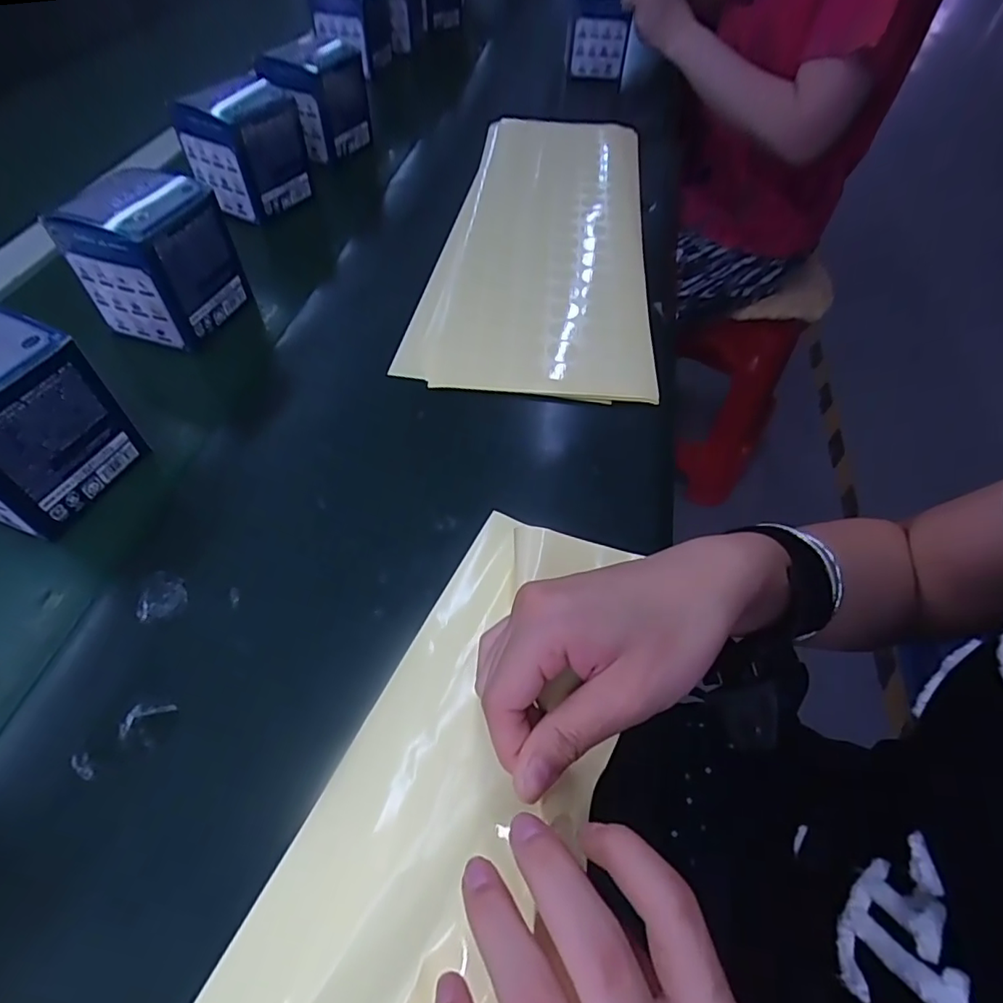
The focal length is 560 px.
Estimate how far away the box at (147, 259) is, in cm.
41.9
